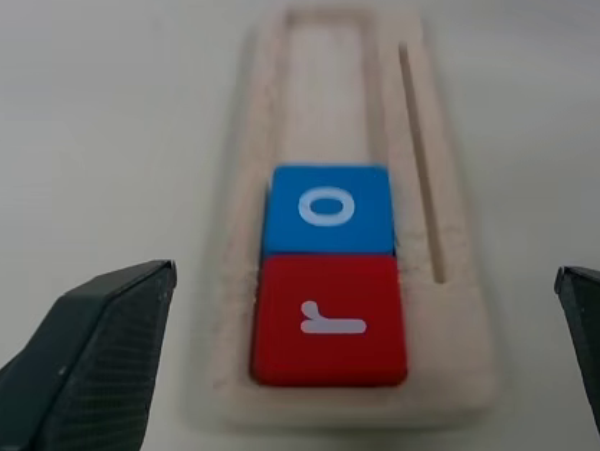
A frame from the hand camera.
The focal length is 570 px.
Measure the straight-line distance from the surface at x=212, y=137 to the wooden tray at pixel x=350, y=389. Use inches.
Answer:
4.2 inches.
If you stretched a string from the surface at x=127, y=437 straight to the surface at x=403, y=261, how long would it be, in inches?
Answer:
3.4 inches.
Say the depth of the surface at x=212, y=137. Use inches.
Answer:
7.6 inches.
